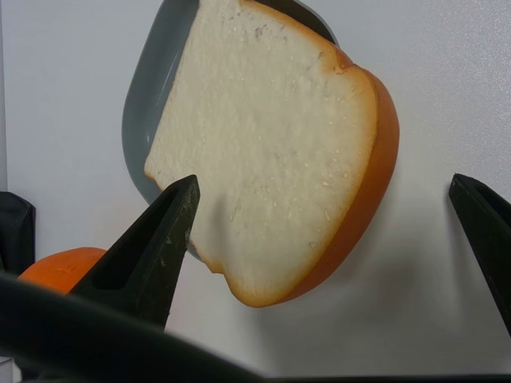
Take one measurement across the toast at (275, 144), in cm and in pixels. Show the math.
True size ≈ 10.2 cm
Endpoints: (227, 283), (315, 32)
Size in the image = √((315 − 227)² + (283 − 32)²) = 266 px
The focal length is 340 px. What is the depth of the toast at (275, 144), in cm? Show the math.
Depth = focal length × true size / size in the image = 340 × 10.2 / 266 = 13.0 cm
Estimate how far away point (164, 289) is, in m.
0.084
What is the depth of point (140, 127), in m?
0.209
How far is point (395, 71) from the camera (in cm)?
14.7
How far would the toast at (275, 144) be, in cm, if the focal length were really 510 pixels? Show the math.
Depth = focal length × true size / size in the image = 510 × 10.2 / 266 = 19.6 cm
